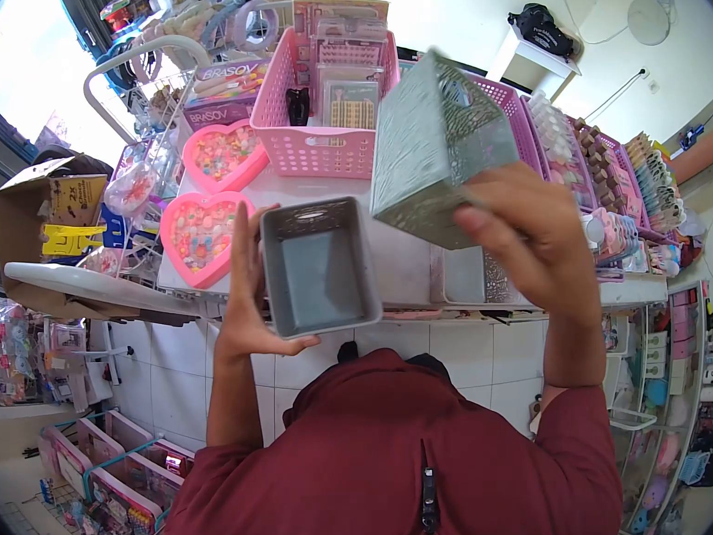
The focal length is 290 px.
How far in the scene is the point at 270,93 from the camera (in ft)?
1.079

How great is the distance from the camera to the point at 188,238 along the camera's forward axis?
35.7cm

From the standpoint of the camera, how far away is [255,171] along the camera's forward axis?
0.392m

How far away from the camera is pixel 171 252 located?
1.105 ft

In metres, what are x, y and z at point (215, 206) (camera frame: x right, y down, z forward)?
(-0.201, -0.087, 0.365)

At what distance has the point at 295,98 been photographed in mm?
399

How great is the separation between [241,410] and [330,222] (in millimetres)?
286

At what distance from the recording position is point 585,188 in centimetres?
37.8

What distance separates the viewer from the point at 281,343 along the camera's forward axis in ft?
0.873

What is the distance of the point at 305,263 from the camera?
0.362 m

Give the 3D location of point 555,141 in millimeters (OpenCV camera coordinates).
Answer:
(345, -216, 367)

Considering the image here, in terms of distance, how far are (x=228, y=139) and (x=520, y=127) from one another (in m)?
0.516

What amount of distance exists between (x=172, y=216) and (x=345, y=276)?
274 millimetres

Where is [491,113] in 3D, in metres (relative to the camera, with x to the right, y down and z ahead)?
(0.129, -0.147, 0.221)

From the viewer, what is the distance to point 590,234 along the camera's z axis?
0.287 m
